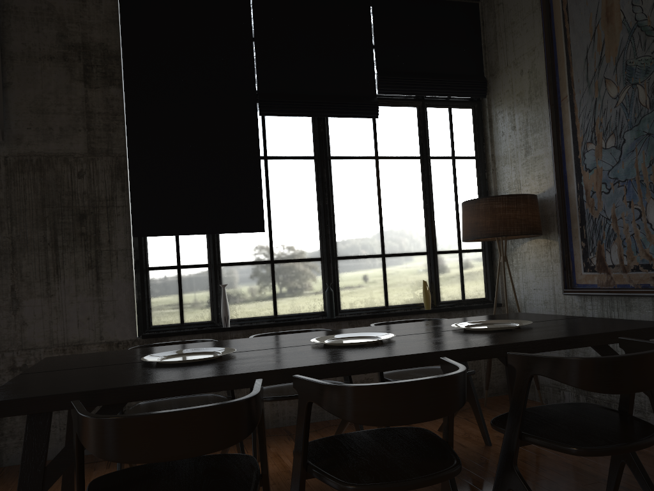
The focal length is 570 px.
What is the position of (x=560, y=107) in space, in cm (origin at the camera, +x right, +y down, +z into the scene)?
(212, -142, 515)

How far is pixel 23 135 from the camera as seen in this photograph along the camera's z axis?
4.90 meters

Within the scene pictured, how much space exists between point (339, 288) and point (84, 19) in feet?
11.3

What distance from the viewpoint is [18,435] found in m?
4.80

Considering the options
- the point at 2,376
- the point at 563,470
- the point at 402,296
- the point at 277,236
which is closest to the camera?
the point at 563,470

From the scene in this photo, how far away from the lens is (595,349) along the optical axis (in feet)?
10.8

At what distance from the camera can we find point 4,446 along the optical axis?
15.6 ft

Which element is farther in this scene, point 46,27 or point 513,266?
point 513,266

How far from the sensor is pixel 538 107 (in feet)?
18.2

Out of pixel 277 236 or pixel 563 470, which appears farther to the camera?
pixel 277 236

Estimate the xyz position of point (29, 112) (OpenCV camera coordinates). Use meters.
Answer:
(-2.59, -1.31, 4.92)

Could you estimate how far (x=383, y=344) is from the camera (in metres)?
3.28

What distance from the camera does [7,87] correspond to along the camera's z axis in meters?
4.88

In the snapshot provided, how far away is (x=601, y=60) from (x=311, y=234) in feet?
9.78

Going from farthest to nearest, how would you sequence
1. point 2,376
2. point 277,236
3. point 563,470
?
1. point 277,236
2. point 2,376
3. point 563,470

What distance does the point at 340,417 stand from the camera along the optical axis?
2216 millimetres

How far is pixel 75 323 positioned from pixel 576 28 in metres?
5.06

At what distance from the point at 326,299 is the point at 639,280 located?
8.98 ft

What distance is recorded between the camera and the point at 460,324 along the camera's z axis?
156 inches

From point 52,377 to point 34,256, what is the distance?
96.5 inches

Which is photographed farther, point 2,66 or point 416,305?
point 416,305

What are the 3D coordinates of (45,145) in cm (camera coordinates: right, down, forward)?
(-246, -103, 495)

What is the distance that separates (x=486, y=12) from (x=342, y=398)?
5507mm
